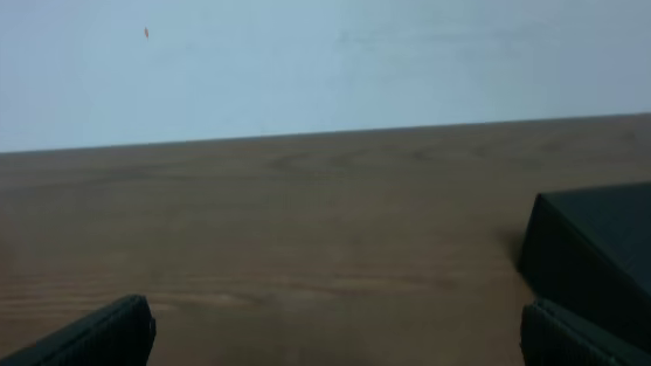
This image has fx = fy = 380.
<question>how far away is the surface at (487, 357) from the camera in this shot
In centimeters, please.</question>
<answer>26.3</answer>
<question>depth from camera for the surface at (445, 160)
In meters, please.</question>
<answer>0.522</answer>
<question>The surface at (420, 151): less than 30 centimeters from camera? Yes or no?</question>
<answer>No</answer>
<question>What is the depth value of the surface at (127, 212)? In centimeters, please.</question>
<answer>45.3</answer>
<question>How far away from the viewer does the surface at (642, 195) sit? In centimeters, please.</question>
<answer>28.1</answer>
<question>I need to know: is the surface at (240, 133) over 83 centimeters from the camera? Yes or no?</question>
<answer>No</answer>
